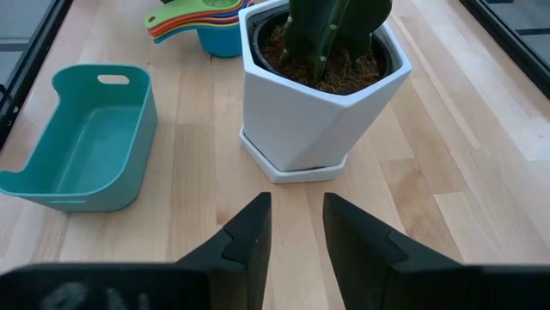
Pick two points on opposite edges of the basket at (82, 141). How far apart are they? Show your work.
True size: about 15.9 cm
Edge pixels: (62, 210), (101, 63)
Size in pixels = sqrt((101 - 62)^2 + (210 - 63)^2) = 152 px
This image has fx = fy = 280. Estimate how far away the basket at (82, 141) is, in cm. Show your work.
Depth = focal length * true size / size in pixels = 280 * 15.9 / 152 = 29.3 cm
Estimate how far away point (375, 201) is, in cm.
29.9
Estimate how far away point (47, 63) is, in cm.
38.4
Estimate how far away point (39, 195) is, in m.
0.219
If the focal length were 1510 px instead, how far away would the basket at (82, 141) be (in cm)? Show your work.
Depth = focal length * true size / size in pixels = 1510 * 15.9 / 152 = 158.0 cm
